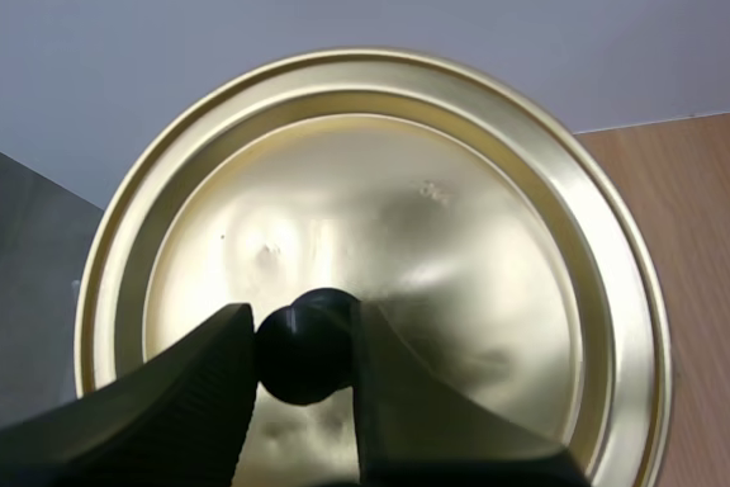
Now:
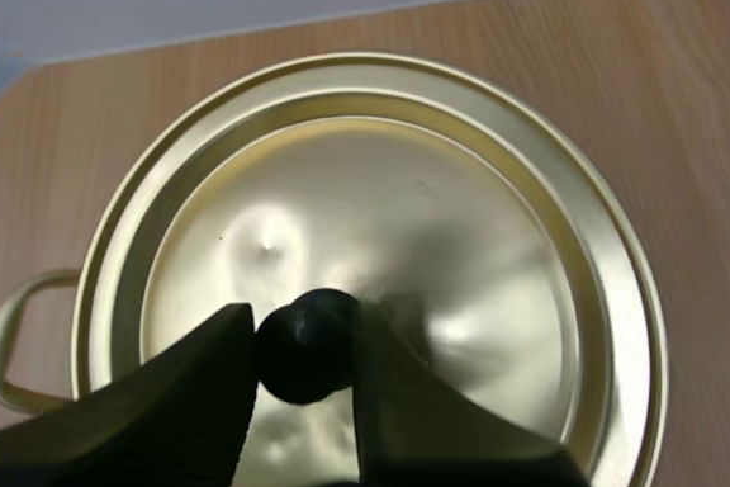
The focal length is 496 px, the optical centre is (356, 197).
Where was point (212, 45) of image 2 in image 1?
hidden
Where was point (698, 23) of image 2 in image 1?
[663, 165]
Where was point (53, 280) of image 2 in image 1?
hidden
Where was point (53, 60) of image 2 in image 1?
hidden
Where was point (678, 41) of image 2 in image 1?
[648, 178]
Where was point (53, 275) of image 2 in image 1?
hidden
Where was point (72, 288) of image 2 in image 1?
hidden
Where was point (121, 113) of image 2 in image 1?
hidden
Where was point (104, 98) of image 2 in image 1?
hidden
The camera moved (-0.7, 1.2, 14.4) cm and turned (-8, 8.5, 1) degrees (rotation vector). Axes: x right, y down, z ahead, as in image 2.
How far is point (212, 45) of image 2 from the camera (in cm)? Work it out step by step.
Match in image 1: hidden, so can't triangulate
Estimated depth ≈ 31.8 cm
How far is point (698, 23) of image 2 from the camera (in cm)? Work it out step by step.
Match in image 1: (663, 165)
Lens distortion: small
With the camera's turn undone = (663, 165) rotated by (8, -8.5, -1) degrees = (573, 95)
Disparity in x = 573 − 698 = -125 px
Pixels from centre = 573 − 356 = 217 px
Depth = (focal length × move right − pixels from centre × move ahead) / disparity = (496 × (-0.7) − 217 × 14.4) / (-125) = (-347.2 − 3124.8) / (-125) = -3472 / (-125) = 27.8 cm
